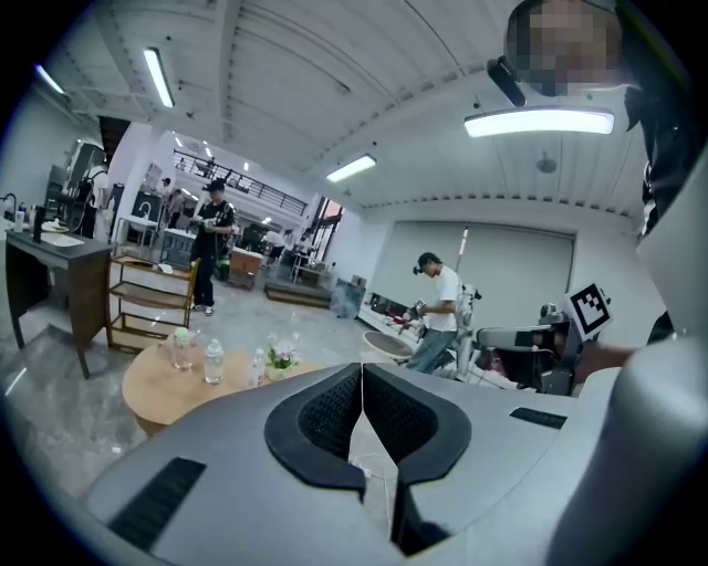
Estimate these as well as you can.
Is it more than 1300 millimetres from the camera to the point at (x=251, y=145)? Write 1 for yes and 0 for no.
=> 1
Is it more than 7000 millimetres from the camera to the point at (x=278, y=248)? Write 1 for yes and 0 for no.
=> 0
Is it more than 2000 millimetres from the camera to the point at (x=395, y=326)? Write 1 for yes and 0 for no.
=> 1
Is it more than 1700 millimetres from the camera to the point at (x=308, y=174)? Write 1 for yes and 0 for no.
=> 1
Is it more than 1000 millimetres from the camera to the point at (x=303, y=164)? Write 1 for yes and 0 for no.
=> 1
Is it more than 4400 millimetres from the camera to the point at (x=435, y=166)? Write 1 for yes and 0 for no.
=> 0
